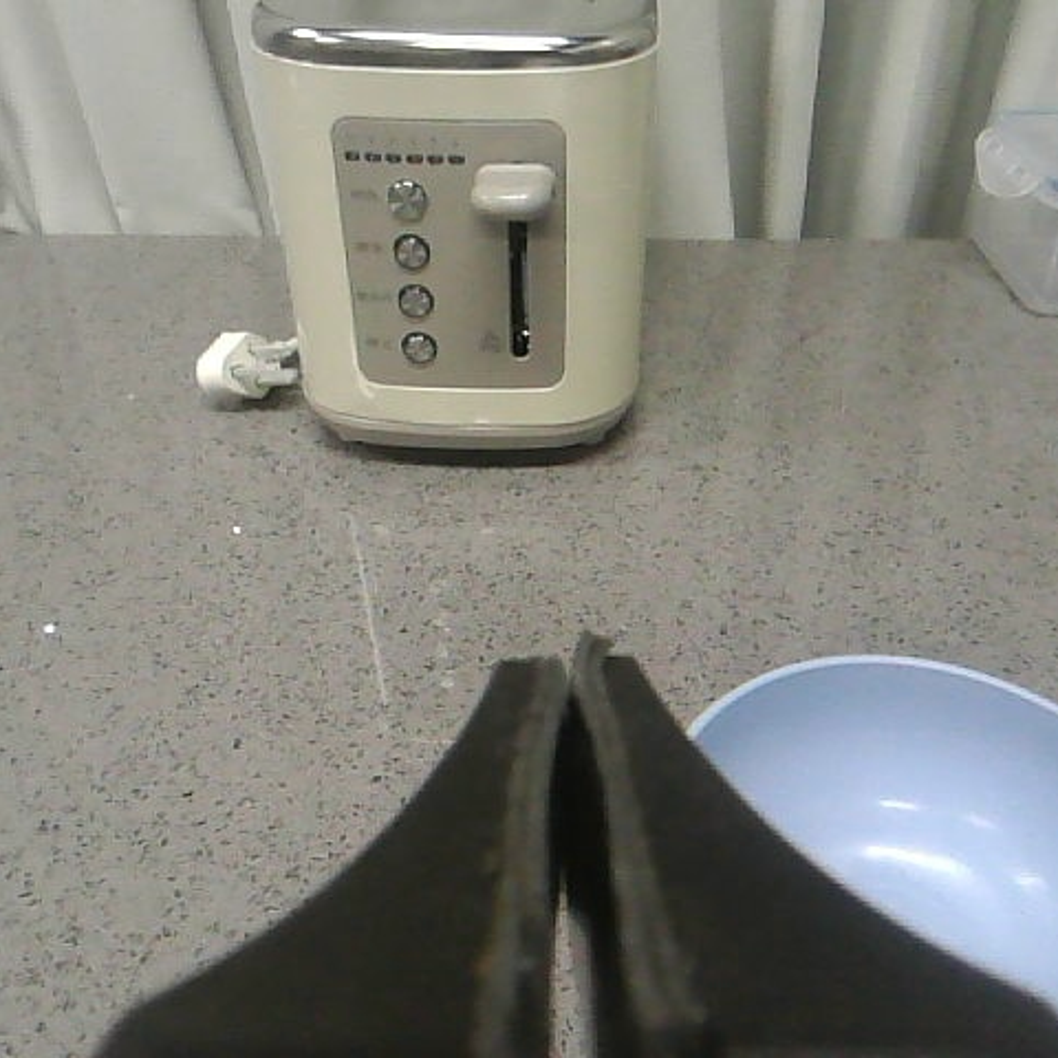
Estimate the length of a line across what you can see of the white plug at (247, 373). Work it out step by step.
Actual span ≈ 3.0 cm
Opposite edges: (247, 333), (247, 397)
Span in pixels = 397 - 333 = 64 px
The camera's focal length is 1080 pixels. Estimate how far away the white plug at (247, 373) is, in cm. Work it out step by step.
Distance from the camera = focal length × actual span / span in pixels = 1080 × 3.0 / 64 = 50.6 cm
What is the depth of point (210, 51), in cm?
63.1
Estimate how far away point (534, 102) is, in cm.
37.4
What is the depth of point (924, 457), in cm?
48.7
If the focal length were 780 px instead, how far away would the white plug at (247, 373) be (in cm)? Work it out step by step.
Distance from the camera = focal length × actual span / span in pixels = 780 × 3.0 / 64 = 36.6 cm
